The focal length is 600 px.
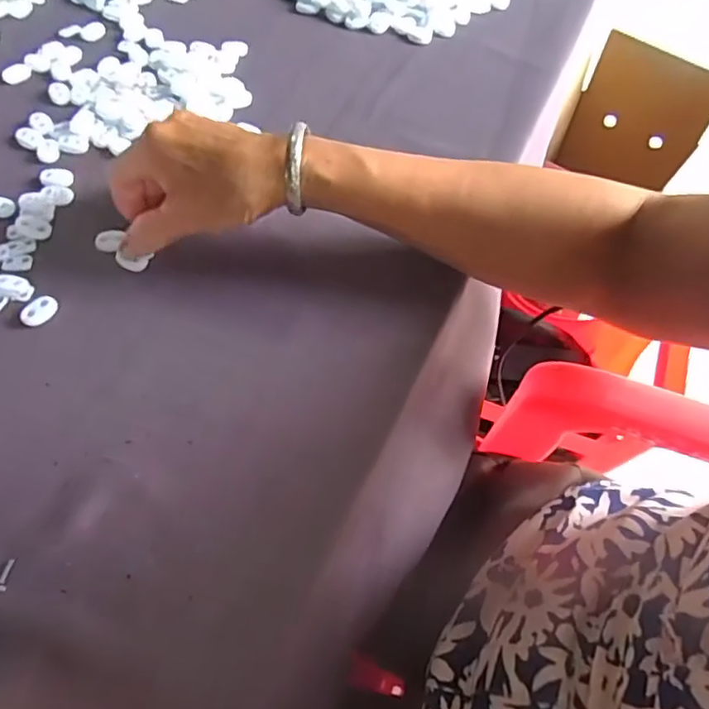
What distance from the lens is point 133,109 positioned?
1.562ft

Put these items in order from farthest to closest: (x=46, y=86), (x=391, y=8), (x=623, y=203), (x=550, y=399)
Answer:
(x=391, y=8), (x=46, y=86), (x=550, y=399), (x=623, y=203)

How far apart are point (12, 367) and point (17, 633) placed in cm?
15.4

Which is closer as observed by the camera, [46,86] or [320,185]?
[320,185]

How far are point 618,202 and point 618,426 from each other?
152mm

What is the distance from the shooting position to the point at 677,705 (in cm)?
20.9

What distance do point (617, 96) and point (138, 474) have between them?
3.510 feet

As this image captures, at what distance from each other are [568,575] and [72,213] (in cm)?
40.4

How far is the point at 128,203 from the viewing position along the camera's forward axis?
15.77 inches

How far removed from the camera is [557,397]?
0.407 m

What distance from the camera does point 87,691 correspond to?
270mm

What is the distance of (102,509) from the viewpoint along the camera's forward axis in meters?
0.318

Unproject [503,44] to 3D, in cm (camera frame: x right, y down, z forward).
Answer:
(14.2, -29.5, 56.7)

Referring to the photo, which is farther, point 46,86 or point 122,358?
point 46,86

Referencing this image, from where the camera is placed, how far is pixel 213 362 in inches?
14.33

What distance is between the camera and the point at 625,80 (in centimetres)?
102.2

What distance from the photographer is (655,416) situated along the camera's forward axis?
0.390 meters

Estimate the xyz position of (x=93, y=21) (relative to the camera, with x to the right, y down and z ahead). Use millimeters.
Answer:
(-235, -301, 548)

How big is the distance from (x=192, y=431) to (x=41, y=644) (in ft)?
0.405

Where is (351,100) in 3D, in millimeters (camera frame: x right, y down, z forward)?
(-3, -219, 517)

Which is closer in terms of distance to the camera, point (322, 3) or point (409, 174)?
point (409, 174)

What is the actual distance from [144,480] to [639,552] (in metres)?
0.269

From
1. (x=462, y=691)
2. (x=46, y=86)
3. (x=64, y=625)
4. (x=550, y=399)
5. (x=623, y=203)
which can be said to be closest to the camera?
(x=64, y=625)
